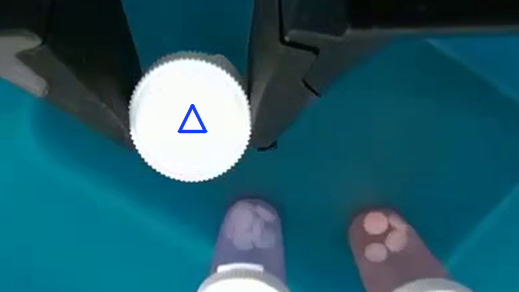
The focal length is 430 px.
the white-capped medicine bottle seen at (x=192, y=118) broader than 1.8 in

no

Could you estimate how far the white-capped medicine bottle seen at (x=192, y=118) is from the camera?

3.5 in

